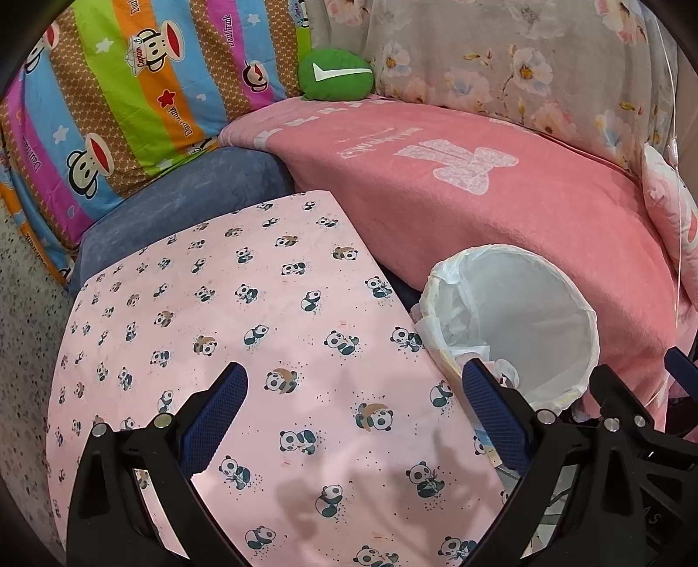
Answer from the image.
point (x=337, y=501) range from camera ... 17.6 centimeters.
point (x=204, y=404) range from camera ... 7.5 centimeters.
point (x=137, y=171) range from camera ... 65.7 centimeters.
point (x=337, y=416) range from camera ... 23.2 centimeters.
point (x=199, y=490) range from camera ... 17.3 centimeters.
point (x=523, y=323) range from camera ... 39.5 centimeters.
